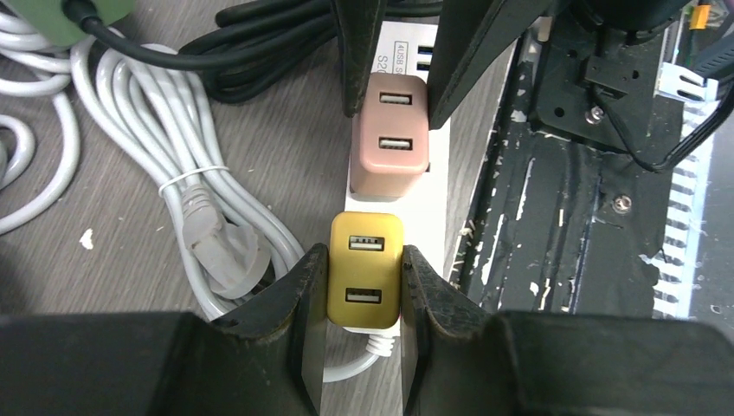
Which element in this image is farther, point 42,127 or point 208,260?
point 42,127

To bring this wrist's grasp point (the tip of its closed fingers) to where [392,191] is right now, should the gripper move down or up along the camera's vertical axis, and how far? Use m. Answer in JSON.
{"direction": "up", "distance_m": 0.025}

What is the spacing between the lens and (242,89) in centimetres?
20.7

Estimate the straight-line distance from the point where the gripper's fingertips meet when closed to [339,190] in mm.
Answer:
69

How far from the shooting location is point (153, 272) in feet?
0.641

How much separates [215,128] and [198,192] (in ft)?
0.171

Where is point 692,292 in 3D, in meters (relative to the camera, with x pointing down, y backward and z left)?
(0.047, -0.212, -0.186)

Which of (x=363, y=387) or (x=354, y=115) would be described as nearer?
(x=354, y=115)

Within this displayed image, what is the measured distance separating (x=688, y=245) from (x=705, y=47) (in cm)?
13.9

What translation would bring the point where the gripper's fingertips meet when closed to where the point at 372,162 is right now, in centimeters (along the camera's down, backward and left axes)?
(-3.5, 1.7, -0.5)

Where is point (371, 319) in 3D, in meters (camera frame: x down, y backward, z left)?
(0.037, -0.127, -0.002)

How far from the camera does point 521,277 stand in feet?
0.685

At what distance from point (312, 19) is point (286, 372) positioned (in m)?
0.177

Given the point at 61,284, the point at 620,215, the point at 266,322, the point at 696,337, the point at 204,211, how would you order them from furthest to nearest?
1. the point at 620,215
2. the point at 61,284
3. the point at 204,211
4. the point at 266,322
5. the point at 696,337

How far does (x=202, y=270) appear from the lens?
18.2 cm

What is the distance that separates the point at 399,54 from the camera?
7.65 inches

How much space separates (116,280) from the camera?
193 mm

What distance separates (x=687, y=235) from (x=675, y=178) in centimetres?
3.5

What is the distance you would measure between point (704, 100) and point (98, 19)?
1.136 feet

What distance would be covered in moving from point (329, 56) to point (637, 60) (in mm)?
190

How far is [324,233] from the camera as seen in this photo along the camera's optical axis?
0.675ft

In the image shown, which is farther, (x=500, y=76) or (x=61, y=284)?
(x=500, y=76)

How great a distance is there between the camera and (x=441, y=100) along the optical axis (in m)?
0.131

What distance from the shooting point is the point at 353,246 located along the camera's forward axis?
0.130 meters

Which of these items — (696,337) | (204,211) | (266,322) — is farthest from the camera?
(204,211)

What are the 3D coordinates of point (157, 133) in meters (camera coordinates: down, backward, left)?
(-0.042, -0.200, 0.112)

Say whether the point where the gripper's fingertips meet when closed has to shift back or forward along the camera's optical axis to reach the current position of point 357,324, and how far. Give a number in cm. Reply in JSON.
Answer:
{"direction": "back", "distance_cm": 2.2}
